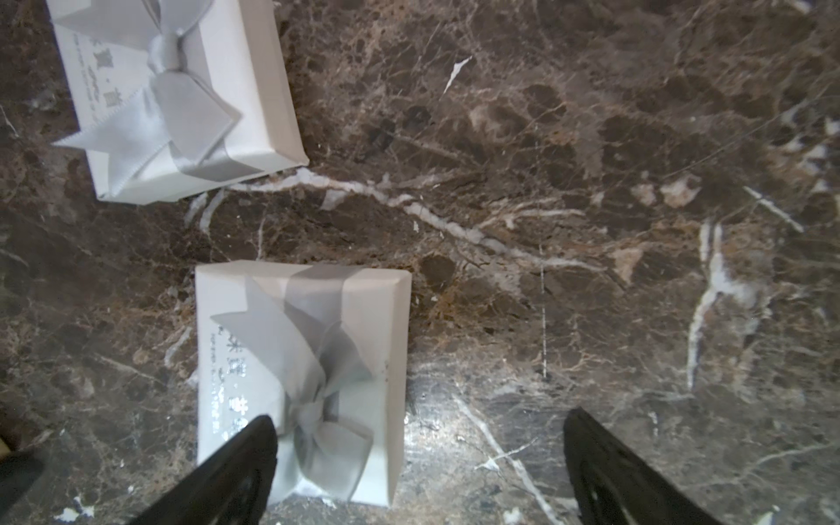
Vertical direction in the photo, the grey satin bow @ x=176, y=112 to the white box @ x=377, y=290: down.
The grey satin bow @ x=176, y=112 is, relative to the gripper in this image, on the left.
Decreasing the gripper's distance from the white box @ x=377, y=290 requires a lateral move to the left.
